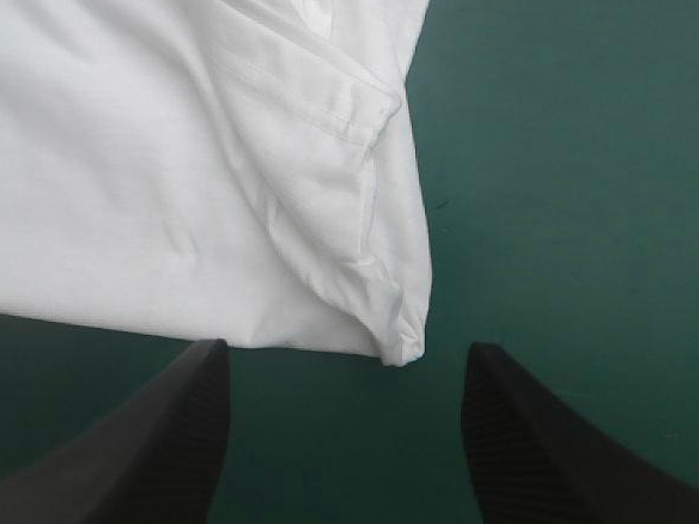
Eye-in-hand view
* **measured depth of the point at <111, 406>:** 27.1 centimeters.
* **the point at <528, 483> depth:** 8.9 centimeters.
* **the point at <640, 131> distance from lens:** 24.3 centimeters.
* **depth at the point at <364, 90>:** 22.0 centimeters.
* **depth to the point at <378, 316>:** 22.1 centimeters.
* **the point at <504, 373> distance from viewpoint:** 10.4 centimeters.
